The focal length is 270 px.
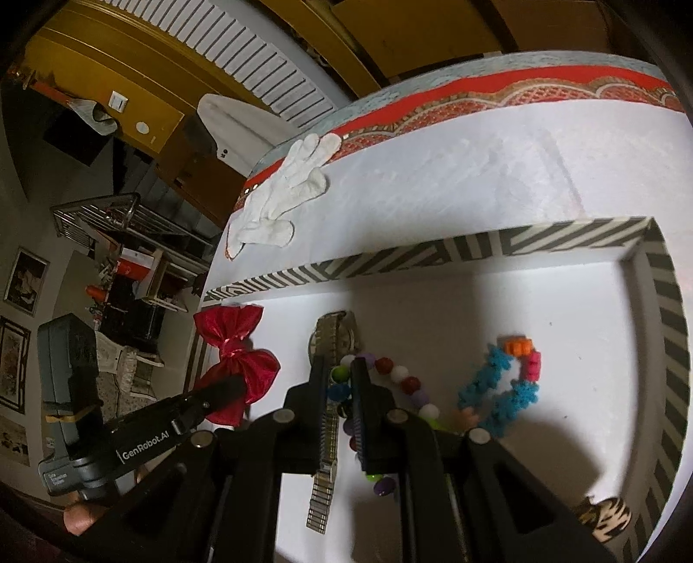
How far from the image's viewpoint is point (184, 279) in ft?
8.623

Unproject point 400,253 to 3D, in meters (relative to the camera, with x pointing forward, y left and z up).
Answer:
(0.121, -0.031, 0.020)

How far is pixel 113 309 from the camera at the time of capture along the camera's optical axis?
2.327 metres

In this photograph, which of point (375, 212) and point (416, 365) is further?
point (375, 212)

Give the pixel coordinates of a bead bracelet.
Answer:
[403, 381]

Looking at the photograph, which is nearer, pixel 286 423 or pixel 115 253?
pixel 286 423

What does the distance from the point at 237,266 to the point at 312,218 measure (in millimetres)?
117

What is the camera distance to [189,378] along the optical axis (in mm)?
213

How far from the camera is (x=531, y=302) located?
101 millimetres

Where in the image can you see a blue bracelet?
(505, 390)

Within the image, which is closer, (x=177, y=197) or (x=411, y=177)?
(x=411, y=177)

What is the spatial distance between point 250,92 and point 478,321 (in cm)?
94.5

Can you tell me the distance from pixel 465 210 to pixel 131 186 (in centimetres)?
378.6

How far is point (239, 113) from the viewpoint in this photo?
595 mm

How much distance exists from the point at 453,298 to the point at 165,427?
0.171 metres

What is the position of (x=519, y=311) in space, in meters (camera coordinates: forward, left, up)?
(0.104, -0.088, -0.007)

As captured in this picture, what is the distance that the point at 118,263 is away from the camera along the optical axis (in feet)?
6.555

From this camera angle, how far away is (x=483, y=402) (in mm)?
100

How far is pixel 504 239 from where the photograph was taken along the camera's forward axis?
92mm
